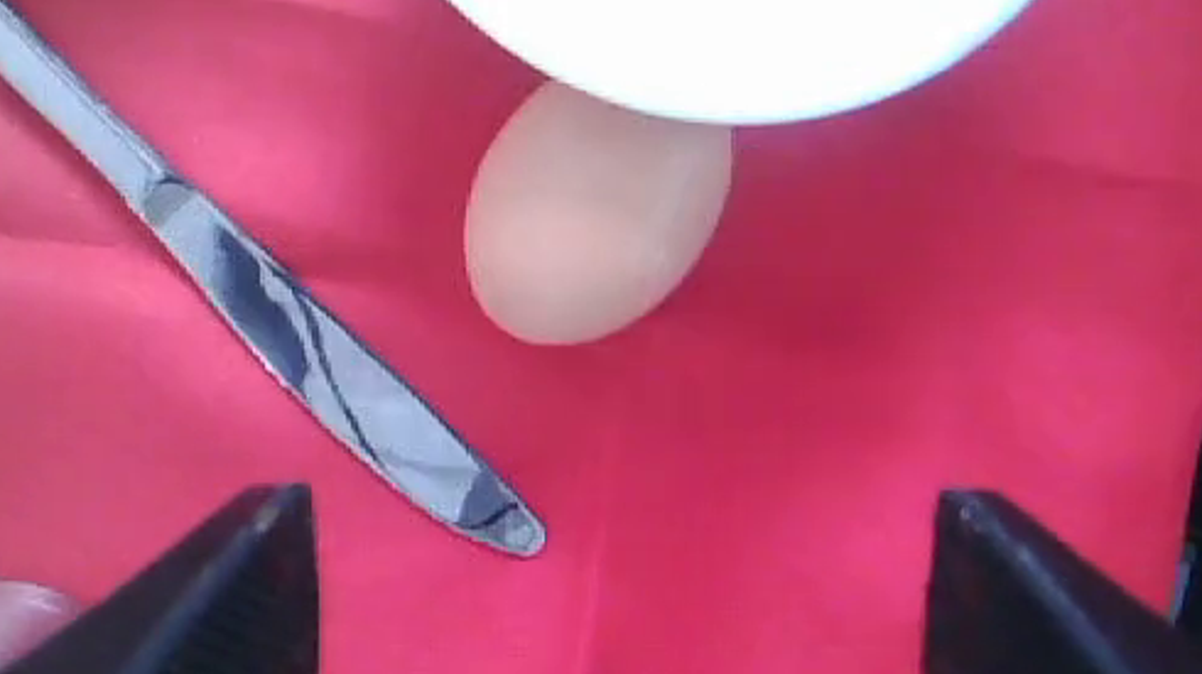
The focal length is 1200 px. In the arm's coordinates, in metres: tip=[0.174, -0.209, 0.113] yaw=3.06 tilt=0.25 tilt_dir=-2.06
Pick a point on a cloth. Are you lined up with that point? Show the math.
Cloth: at (965, 283)
Where the gripper would land: (575, 357)
Offset right in the image ~ 0.080 m
Offset up in the image ~ 0.010 m
Image right, in the arm's axes = (cos(yaw), sin(yaw)) = (cos(3.06), sin(3.06)) = (-0.997, 0.082)
Image up, in the arm's axes = (-sin(yaw), cos(yaw)) = (-0.082, -0.997)
Move = offset right * image right + offset up * image up = 0.080 * (-0.997, 0.082) + 0.010 * (-0.082, -0.997) = (-0.081, -0.003) m
Goal = tip + move = (0.174, -0.209) + (-0.081, -0.003) = (0.093, -0.212) m
Distance to move = sqrt((-0.081)**2 + (-0.003)**2) = 0.081 m
Lined up (within 0.02 m)? 0.081 >= 0.02, so no
